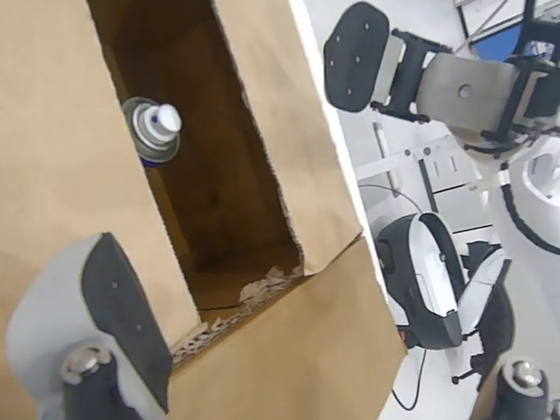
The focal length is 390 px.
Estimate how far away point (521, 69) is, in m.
0.204
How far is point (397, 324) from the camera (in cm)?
201.8
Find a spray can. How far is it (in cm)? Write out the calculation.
Pixel: (153, 122)
Endpoints: (145, 98), (168, 160)
Apparent size = sqrt((168 - 145)^2 + (160 - 98)^2) = 66 px
Physical size: about 4.3 cm
Distance from the camera = focal length * physical size / apparent size = 390 * 4.3 / 66 = 25.4 cm
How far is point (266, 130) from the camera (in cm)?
24.4
